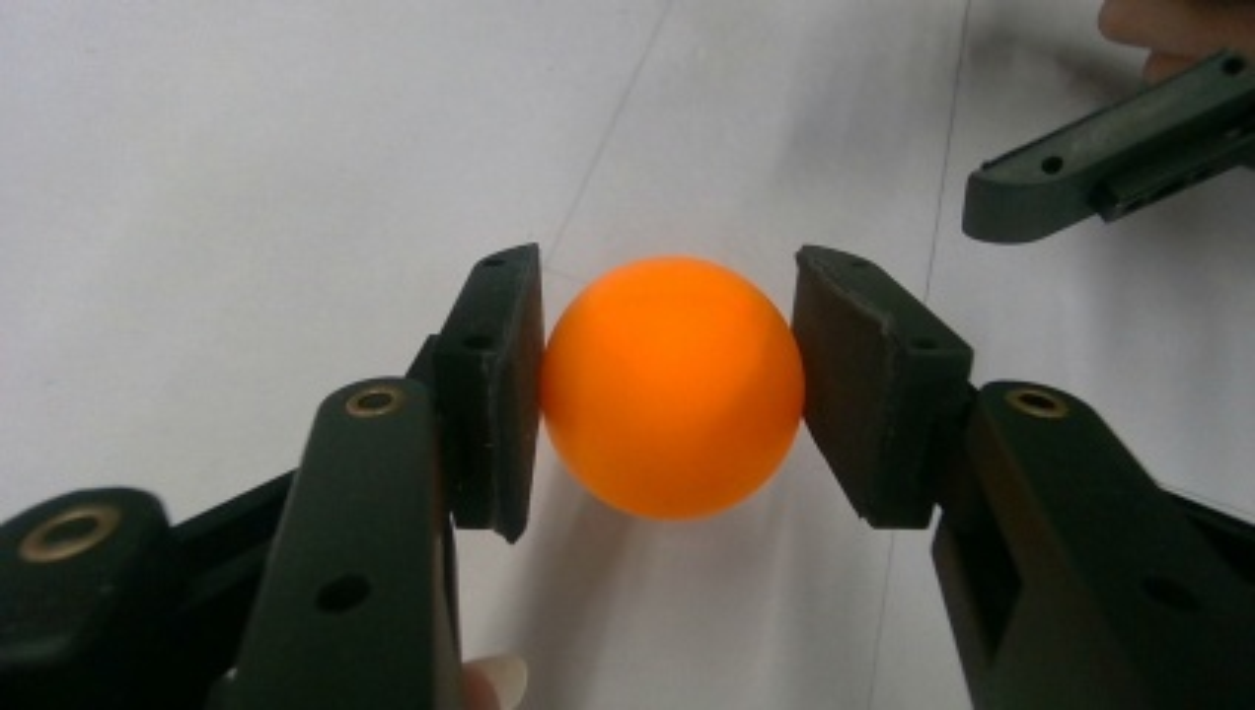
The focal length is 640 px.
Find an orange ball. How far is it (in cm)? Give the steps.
Pixel: (673, 389)
Edges: (673, 258), (673, 519)
Apparent size = 519 − 258 = 261 px
Physical size ≈ 4.3 cm
Distance from the camera = focal length × physical size / apparent size = 640 × 4.3 / 261 = 10.5 cm
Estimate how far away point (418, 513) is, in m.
0.061
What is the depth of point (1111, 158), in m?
0.101
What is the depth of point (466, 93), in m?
0.178
